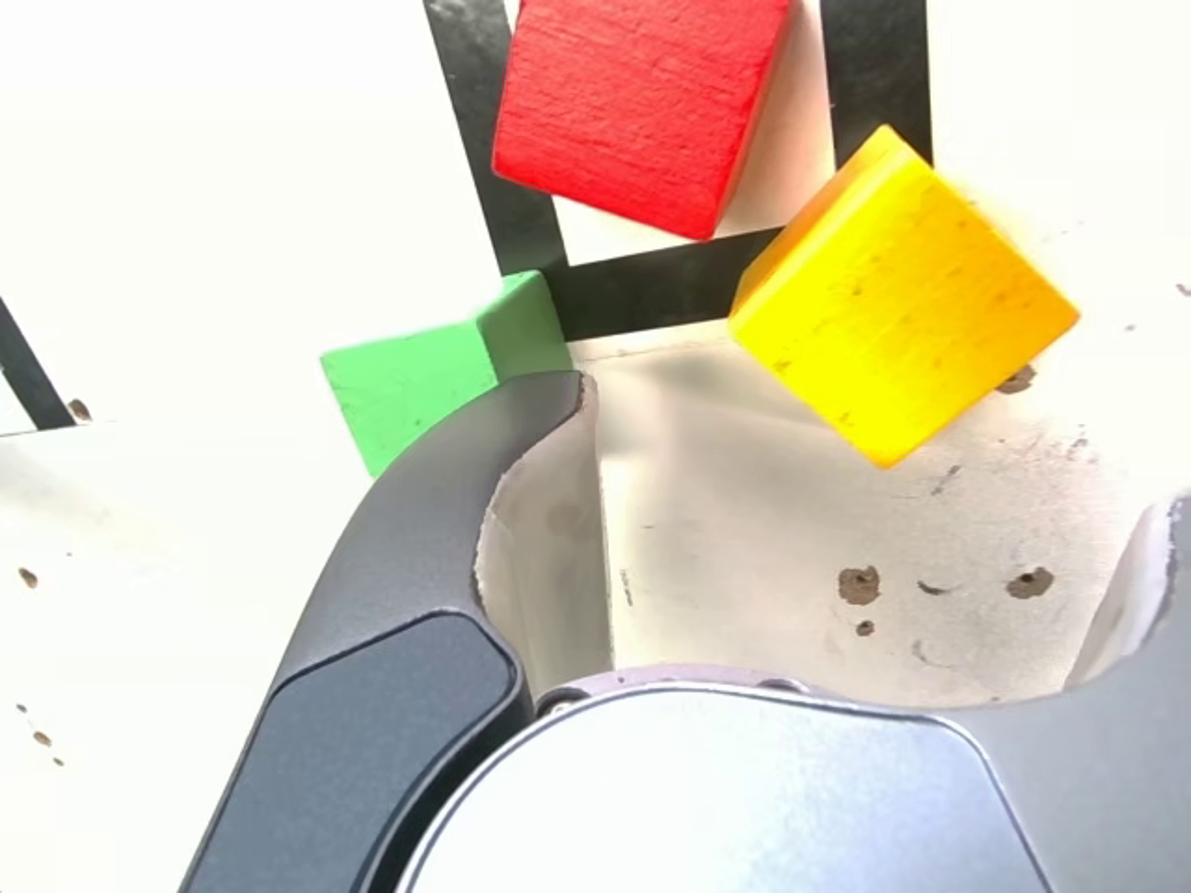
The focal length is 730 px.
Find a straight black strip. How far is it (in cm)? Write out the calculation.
Location: (875, 38)
Endpoints: (829, 83), (928, 78)
Size in pixels = sqrt((928 - 829)**2 + (83 - 78)**2) = 99 px
Actual size ~ 1.8 cm
Depth = focal length * actual size / size in pixels = 730 * 1.8 / 99 = 13.3 cm
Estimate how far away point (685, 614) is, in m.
0.21
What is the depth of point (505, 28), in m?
0.15
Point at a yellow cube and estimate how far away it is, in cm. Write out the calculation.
Location: (890, 307)
Endpoints: (807, 400), (982, 220)
Size in pixels = sqrt((982 - 807)**2 + (400 - 220)**2) = 251 px
Actual size ~ 3.9 cm
Depth = focal length * actual size / size in pixels = 730 * 3.9 / 251 = 11.3 cm
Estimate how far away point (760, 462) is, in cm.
18.2
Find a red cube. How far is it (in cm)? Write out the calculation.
Location: (629, 103)
Endpoints: (512, 49), (752, 123)
Size in pixels = sqrt((752 - 512)**2 + (123 - 49)**2) = 251 px
Actual size ~ 4.0 cm
Depth = focal length * actual size / size in pixels = 730 * 4.0 / 251 = 11.6 cm
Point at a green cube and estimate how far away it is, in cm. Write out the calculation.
Location: (395, 386)
Endpoints: (344, 417), (557, 324)
Size in pixels = sqrt((557 - 344)**2 + (417 - 324)**2) = 232 px
Actual size ~ 5.3 cm
Depth = focal length * actual size / size in pixels = 730 * 5.3 / 232 = 16.7 cm
